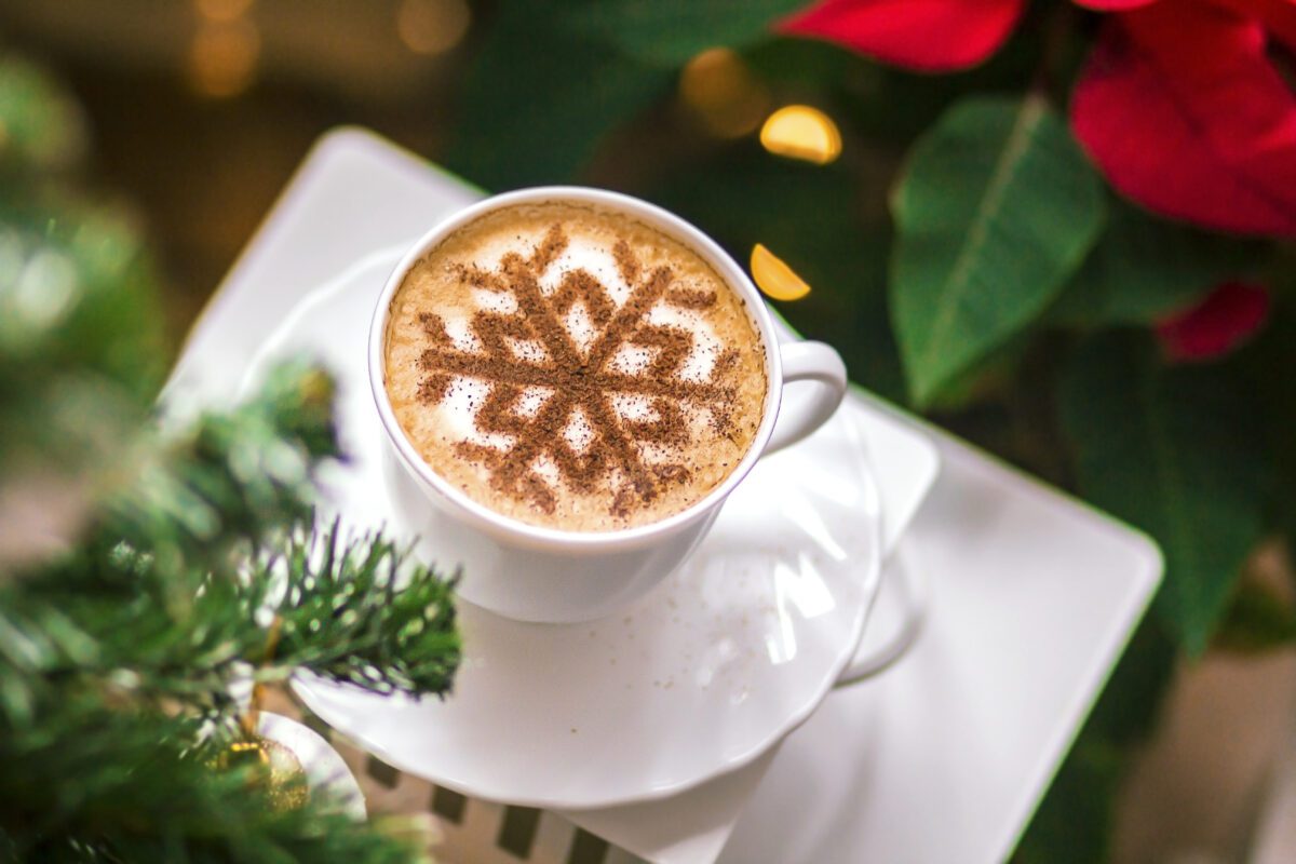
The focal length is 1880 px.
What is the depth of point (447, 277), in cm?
44.5
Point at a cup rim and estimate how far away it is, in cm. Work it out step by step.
Location: (539, 531)
Opposite edges: (376, 403), (777, 345)
Size in pixels = √((777 − 376)² + (403 − 345)²) = 405 px
Real size ≈ 9.1 cm
Depth = focal length × real size ÷ size in pixels = 1880 × 9.1 ÷ 405 = 42.2 cm
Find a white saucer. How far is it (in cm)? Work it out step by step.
Location: (631, 661)
Opposite edges: (331, 500), (844, 666)
Size in pixels = √((844 − 331)² + (666 − 500)²) = 539 px
Real size ≈ 13.1 cm
Depth = focal length × real size ÷ size in pixels = 1880 × 13.1 ÷ 539 = 45.7 cm
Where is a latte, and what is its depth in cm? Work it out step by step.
Location: (572, 367)
Opposite edges: (389, 318), (759, 416)
Size in pixels = √((759 − 389)² + (416 − 318)²) = 383 px
Real size ≈ 8.9 cm
Depth = focal length × real size ÷ size in pixels = 1880 × 8.9 ÷ 383 = 43.7 cm
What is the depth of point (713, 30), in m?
0.553
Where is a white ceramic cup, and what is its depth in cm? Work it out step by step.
Location: (588, 556)
Opposite edges: (443, 564), (770, 319)
Size in pixels = √((770 − 443)² + (564 − 319)²) = 409 px
Real size ≈ 9.2 cm
Depth = focal length × real size ÷ size in pixels = 1880 × 9.2 ÷ 409 = 42.3 cm
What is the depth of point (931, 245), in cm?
52.6
